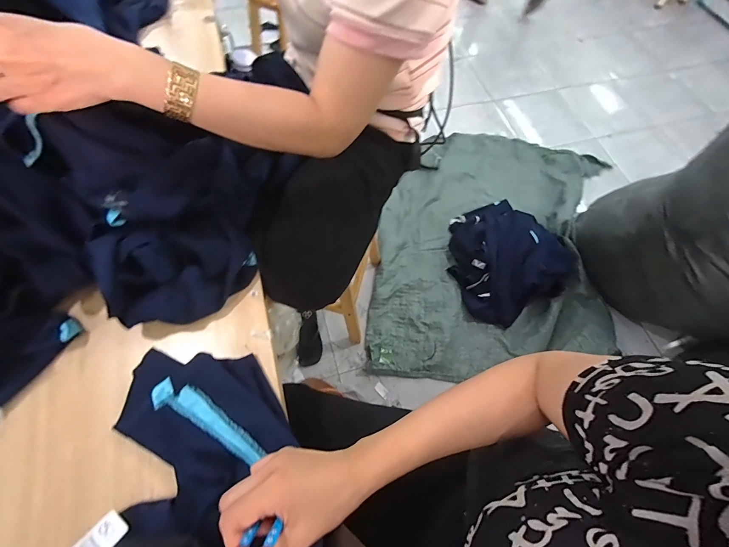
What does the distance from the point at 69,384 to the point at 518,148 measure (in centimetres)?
184.1

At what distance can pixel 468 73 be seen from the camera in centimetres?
189.6

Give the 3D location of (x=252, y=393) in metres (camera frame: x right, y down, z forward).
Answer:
(-0.139, 0.150, 0.416)

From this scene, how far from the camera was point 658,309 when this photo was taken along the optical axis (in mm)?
1115

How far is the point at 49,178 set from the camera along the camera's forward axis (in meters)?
0.446

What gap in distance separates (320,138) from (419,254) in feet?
3.468

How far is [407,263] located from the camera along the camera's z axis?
4.589ft

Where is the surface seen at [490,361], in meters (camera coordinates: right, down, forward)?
(0.466, 0.326, 1.244)

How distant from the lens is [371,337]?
126.1 centimetres

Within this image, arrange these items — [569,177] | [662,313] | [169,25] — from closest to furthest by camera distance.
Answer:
[169,25]
[662,313]
[569,177]

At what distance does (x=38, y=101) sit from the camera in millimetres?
305

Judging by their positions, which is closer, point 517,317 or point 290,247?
point 290,247

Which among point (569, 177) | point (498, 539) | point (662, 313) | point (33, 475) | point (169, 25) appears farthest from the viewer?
point (569, 177)

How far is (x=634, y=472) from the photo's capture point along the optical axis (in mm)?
180

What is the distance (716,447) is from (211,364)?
0.452 metres

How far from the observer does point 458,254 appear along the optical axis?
1.399m

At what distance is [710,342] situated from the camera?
105.1cm

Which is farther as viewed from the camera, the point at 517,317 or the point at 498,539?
the point at 517,317

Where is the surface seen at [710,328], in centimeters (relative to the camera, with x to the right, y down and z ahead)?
(104.0, 16.5, 100.7)

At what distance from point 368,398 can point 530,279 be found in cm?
78.4

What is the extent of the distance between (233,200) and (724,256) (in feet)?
3.760

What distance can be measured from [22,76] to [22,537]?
47.1cm

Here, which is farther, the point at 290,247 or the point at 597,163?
the point at 597,163
